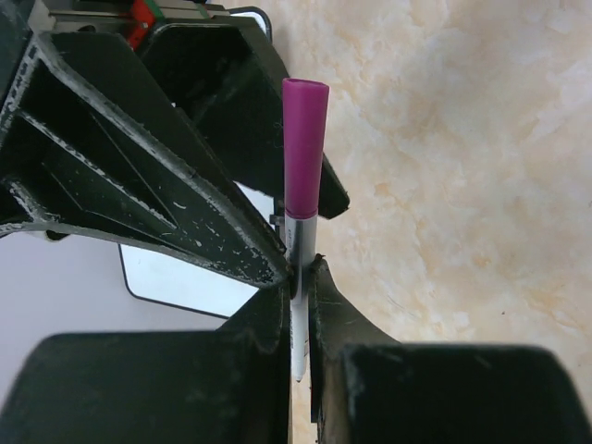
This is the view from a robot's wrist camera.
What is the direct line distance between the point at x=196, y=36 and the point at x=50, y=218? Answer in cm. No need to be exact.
Estimated: 8 cm.
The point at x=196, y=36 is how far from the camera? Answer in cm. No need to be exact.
The depth is 12 cm.
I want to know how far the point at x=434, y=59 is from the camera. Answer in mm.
Looks like 285 mm.
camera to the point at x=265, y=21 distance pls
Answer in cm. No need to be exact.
Somewhere near 41 cm.
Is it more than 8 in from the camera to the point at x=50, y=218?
no
